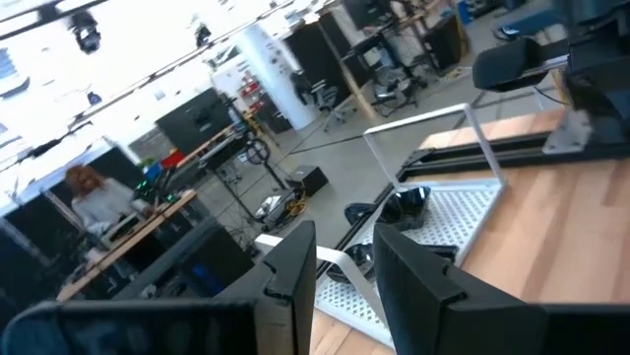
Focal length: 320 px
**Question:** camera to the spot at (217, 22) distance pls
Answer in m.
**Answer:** 4.71 metres.

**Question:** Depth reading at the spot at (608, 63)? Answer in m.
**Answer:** 0.19 metres.

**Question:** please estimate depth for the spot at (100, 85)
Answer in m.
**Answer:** 3.97 metres.

